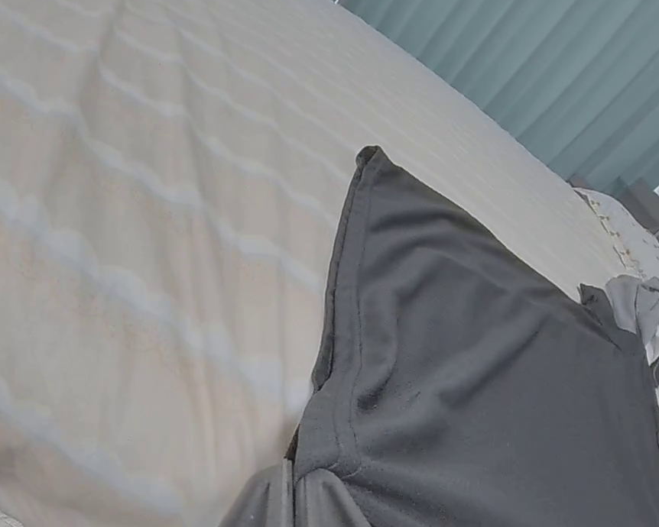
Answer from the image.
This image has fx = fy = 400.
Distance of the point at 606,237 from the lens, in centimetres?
~124.2 cm
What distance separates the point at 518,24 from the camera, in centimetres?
~138.7 cm
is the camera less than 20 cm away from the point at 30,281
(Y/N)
Y
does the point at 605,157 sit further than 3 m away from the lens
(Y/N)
N
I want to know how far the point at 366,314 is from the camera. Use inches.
~9.5 in
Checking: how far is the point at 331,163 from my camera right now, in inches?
~14.9 in
